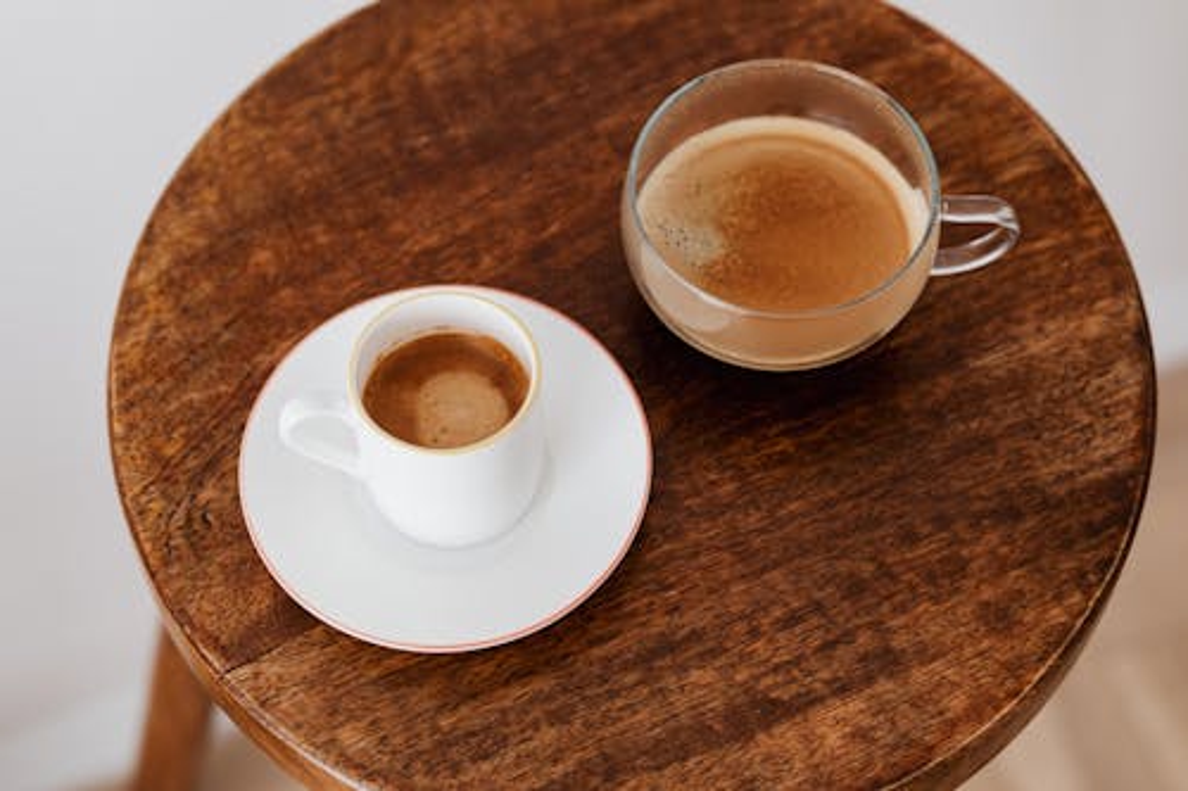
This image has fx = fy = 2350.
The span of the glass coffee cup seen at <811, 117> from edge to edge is 94 mm.
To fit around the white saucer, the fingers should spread 118 mm.
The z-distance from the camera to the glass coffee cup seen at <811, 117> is 753 mm.
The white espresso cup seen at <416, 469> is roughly 64 mm across.
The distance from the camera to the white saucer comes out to 689 mm.
